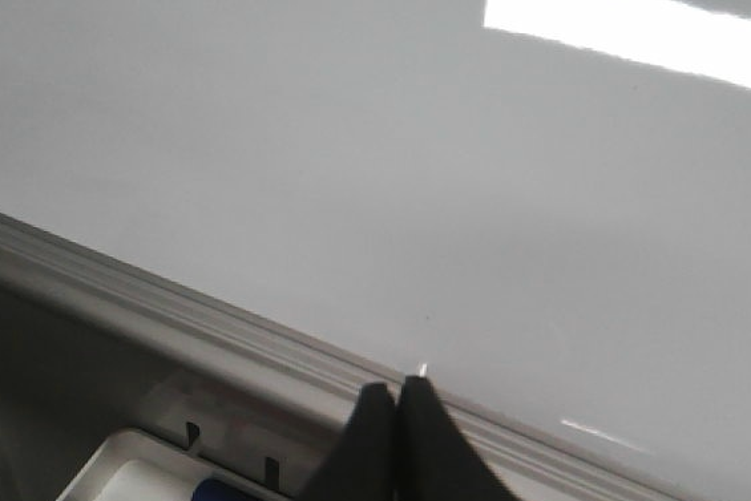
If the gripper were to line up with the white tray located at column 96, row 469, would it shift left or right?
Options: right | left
left
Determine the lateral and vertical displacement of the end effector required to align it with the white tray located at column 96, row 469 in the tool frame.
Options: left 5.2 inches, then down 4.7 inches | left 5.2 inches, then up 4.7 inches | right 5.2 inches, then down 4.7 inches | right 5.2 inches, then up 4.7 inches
left 5.2 inches, then down 4.7 inches
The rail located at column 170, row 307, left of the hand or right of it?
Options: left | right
left
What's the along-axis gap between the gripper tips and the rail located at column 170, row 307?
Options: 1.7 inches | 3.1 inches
3.1 inches
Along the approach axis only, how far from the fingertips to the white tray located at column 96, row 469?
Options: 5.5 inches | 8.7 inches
5.5 inches
